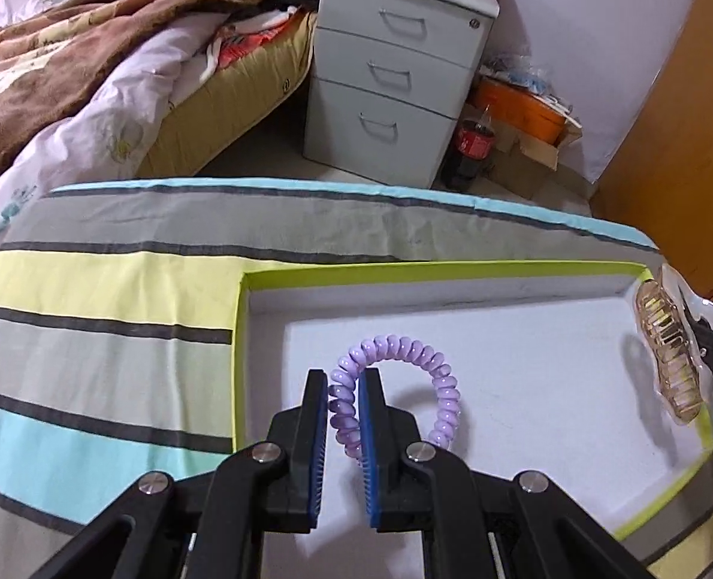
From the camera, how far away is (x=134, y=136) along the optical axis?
0.393m

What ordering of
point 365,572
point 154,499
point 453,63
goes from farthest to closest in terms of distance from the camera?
point 453,63 > point 365,572 > point 154,499

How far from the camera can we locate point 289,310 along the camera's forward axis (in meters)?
0.178

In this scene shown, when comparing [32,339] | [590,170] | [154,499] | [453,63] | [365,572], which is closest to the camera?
[154,499]

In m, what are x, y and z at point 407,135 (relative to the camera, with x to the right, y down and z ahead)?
(0.135, -0.398, 0.888)

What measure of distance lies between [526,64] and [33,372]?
4.299ft

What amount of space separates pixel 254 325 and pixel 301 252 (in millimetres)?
55

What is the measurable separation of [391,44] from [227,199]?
71.6 centimetres

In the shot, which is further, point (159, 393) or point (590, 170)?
point (590, 170)

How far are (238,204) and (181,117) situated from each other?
44.6 centimetres

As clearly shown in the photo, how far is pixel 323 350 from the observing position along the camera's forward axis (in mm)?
172

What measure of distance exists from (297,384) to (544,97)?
1.200 meters

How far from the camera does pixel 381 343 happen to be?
138 millimetres

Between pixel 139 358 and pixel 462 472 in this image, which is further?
pixel 139 358

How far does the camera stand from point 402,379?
0.560ft

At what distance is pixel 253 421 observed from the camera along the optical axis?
145 millimetres

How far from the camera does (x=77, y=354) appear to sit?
0.145 metres

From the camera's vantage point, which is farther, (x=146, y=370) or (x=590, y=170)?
(x=590, y=170)

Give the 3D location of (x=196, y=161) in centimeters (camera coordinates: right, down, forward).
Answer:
(-29.4, -23.6, 60.5)

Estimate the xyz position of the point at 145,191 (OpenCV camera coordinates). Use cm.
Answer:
(-14.2, -6.6, 21.3)

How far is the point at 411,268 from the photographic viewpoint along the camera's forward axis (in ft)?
0.578

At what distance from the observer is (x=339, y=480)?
139mm

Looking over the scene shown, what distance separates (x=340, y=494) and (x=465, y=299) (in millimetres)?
124
